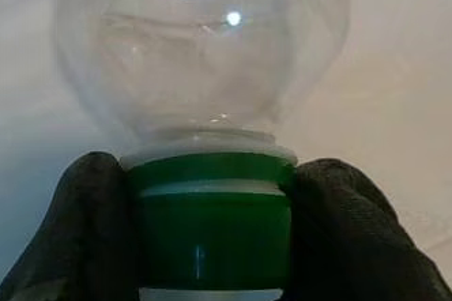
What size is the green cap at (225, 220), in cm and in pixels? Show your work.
Actual size ≈ 2.3 cm
Endpoints: (136, 220), (290, 220)
Apparent size = 290 − 136 = 154 px
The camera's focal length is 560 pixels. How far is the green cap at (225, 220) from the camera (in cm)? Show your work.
Depth = focal length × actual size ÷ apparent size = 560 × 2.3 ÷ 154 = 8.4 cm
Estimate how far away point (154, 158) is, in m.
0.09
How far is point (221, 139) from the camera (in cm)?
9.0
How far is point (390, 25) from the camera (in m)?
0.13
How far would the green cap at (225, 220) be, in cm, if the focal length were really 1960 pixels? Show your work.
Depth = focal length × actual size ÷ apparent size = 1960 × 2.3 ÷ 154 = 29.3 cm
